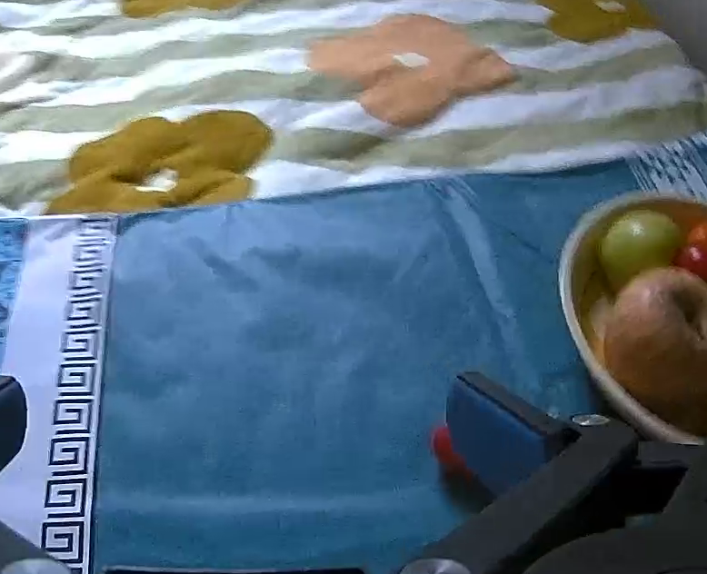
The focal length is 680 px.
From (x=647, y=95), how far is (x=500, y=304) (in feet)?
2.10

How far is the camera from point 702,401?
1.064 feet

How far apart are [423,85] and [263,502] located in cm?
71.6

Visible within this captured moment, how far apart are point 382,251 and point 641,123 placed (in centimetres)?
59.4

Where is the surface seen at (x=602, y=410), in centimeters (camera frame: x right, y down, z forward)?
(13.8, 6.9, 35.3)

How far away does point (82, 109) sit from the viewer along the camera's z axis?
876 millimetres

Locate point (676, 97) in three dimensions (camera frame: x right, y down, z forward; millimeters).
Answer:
(471, -254, 864)

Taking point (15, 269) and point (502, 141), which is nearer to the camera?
point (15, 269)

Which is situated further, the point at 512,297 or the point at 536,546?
the point at 512,297

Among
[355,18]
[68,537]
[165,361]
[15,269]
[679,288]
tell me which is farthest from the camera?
[355,18]

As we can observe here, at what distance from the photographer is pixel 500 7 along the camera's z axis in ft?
3.51

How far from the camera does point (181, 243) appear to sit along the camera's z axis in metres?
0.44

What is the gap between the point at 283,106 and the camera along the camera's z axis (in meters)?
0.86

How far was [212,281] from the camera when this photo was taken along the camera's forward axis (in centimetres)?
41.6

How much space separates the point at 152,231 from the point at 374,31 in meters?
0.68

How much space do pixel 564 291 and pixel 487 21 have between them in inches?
31.60

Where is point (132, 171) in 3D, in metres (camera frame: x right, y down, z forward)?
(-0.268, -0.141, 0.787)

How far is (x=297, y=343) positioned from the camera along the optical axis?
15.22 inches

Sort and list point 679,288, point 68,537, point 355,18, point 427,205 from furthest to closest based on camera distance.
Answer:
point 355,18 > point 427,205 > point 679,288 > point 68,537

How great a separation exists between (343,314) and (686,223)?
24.5 cm

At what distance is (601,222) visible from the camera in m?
0.41

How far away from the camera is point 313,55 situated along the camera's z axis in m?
0.95

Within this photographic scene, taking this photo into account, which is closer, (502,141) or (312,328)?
(312,328)
